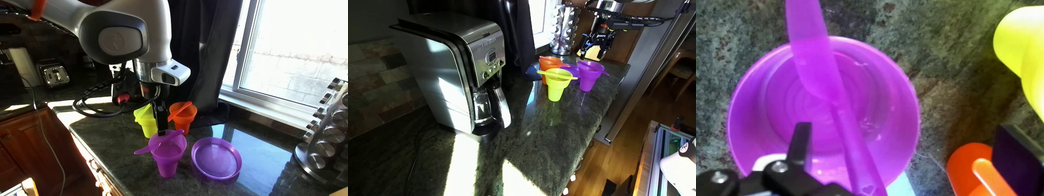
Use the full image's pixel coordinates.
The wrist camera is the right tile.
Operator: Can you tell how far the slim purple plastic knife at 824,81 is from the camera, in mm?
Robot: Approximately 189 mm
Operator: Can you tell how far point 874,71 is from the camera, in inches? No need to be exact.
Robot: Approximately 9 in
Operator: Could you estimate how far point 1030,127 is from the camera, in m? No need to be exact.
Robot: Approximately 0.39 m
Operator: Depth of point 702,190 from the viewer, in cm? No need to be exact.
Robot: Approximately 10 cm
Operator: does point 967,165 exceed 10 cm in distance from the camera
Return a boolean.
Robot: True
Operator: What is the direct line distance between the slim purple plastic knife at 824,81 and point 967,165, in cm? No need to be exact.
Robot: Approximately 21 cm
